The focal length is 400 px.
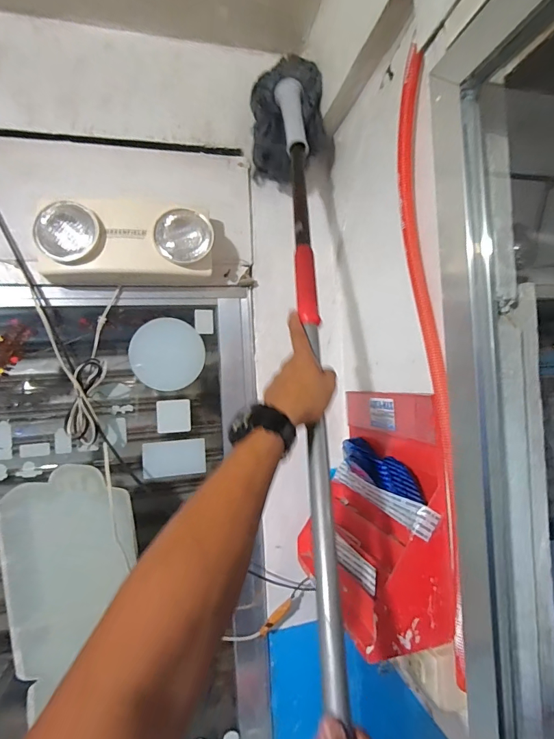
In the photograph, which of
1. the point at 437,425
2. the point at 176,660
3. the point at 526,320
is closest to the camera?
the point at 176,660

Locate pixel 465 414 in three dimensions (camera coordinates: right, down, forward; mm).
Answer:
(203, 48, 433)

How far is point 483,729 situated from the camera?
42.6cm

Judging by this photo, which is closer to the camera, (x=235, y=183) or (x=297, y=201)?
(x=297, y=201)

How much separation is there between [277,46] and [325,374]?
77.3 centimetres

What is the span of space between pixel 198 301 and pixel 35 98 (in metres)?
0.463

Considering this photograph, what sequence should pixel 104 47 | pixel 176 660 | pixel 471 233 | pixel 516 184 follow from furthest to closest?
pixel 516 184
pixel 104 47
pixel 471 233
pixel 176 660

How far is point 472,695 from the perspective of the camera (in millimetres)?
442

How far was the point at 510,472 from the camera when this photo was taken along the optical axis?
1.535 feet

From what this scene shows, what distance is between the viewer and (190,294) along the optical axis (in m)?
0.813

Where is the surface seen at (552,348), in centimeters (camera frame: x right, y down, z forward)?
(84.8, -6.6, 123.3)

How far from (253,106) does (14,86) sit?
0.432 meters

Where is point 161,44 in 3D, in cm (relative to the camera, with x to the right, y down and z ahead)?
(-23.0, -64.6, 79.8)

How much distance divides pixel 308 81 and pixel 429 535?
2.744 feet

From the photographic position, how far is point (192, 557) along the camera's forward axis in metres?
0.298

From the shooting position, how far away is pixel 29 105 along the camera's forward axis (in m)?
0.730

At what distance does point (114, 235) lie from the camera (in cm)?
69.6

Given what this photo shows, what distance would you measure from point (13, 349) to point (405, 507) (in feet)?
2.620

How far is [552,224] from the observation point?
1085mm

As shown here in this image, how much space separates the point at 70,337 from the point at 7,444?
235 millimetres

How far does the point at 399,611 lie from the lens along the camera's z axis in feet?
1.756

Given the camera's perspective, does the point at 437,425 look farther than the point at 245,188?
No

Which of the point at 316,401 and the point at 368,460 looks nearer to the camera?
the point at 316,401
